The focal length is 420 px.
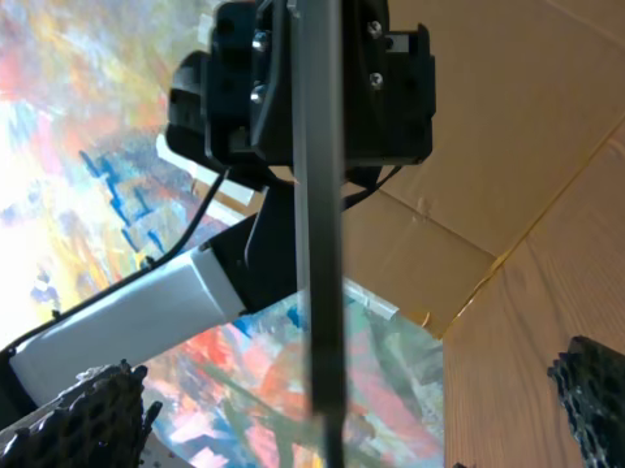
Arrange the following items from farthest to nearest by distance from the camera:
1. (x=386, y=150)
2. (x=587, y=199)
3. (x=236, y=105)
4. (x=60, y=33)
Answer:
(x=60, y=33), (x=587, y=199), (x=236, y=105), (x=386, y=150)

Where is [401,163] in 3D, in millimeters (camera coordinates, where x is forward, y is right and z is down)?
(188, 40, -32)

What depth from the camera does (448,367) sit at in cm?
74.6

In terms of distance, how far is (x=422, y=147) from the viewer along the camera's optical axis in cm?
18.1

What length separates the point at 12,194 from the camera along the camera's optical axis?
1.07m

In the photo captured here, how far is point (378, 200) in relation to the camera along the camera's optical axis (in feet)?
2.63

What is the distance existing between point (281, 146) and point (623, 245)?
0.48 m

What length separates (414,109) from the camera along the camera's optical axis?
0.18 metres

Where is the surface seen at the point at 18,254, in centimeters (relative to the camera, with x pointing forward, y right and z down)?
(113.0, -76.1, 5.2)

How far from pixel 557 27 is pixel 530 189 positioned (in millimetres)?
251

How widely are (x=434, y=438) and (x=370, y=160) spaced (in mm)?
992

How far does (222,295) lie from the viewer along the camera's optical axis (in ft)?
0.90

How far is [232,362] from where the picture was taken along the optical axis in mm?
1081

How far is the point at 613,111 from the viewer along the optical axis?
0.62 m

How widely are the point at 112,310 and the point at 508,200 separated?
2.154 feet

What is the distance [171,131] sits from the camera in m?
0.27

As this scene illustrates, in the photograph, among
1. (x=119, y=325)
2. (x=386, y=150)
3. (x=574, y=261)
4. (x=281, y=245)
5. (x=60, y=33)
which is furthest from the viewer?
(x=60, y=33)

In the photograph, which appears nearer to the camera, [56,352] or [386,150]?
[386,150]

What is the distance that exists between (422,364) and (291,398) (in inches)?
13.99

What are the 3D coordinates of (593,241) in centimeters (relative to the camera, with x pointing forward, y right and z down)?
(52.4, 36.3, 0.9)

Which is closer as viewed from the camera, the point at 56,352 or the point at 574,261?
the point at 56,352

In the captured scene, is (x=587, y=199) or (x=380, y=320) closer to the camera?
(x=587, y=199)

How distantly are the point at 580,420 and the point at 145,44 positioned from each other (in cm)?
94.7
